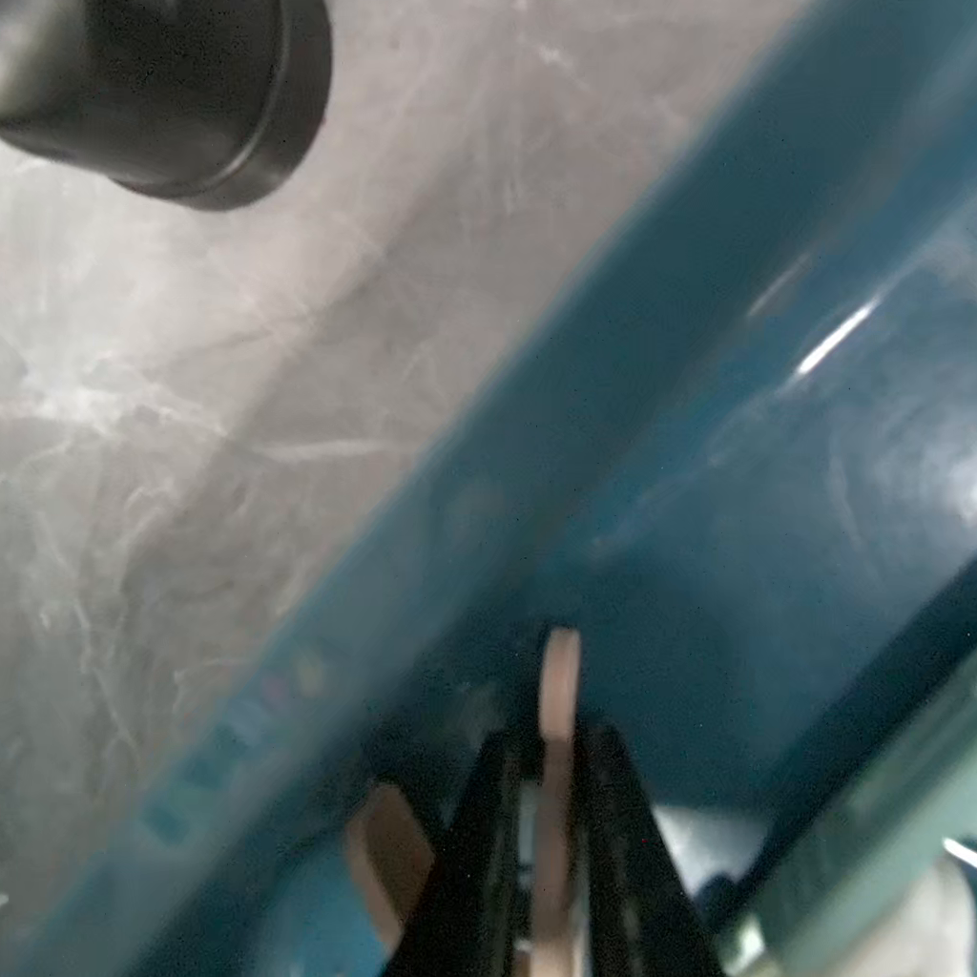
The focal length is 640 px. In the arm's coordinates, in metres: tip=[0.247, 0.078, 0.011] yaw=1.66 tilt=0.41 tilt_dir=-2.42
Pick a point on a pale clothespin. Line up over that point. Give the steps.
Pale clothespin: at (560, 666)
Spot straight below the gripper: (541, 760)
Offset right in the image ≈ 0.004 m
Offset up in the image ≈ 0.017 m
Image right, in the arm's axes = (cos(yaw), sin(yaw)) = (cos(1.66), sin(1.66)) = (-0.089, 0.996)
Image up, in the arm's axes = (-sin(yaw), cos(yaw)) = (-0.996, -0.089)
Move = offset right * image right + offset up * image up = 0.004 * (-0.089, 0.996) + 0.017 * (-0.996, -0.089) = (-0.017, 0.002) m
Goal = tip + move = (0.247, 0.078) + (-0.017, 0.002) = (0.230, 0.080) m
Length of the move = sqrt((-0.017)^2 + 0.002^2) = 0.017 m
Lined up before moving (within 0.02 m)? 0.017 < 0.02, so yes
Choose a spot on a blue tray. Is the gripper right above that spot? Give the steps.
Blue tray: at (830, 289)
Spot straight below the gripper: (541, 760)
Offset right in the image ≈ 0.035 m
Offset up in the image ≈ 0.065 m
Image right, in the arm's axes = (cos(yaw), sin(yaw)) = (cos(1.66), sin(1.66)) = (-0.089, 0.996)
Image up, in the arm's axes = (-sin(yaw), cos(yaw)) = (-0.996, -0.089)
Move = offset right * image right + offset up * image up = 0.035 * (-0.089, 0.996) + 0.065 * (-0.996, -0.089) = (-0.068, 0.029) m
Goal = tip + move = (0.247, 0.078) + (-0.068, 0.029) = (0.179, 0.107) m
Length of the move = sqrt((-0.068)^2 + 0.029^2) = 0.074 m
Lined up (within 0.02 m)? 0.074 >= 0.02, so no
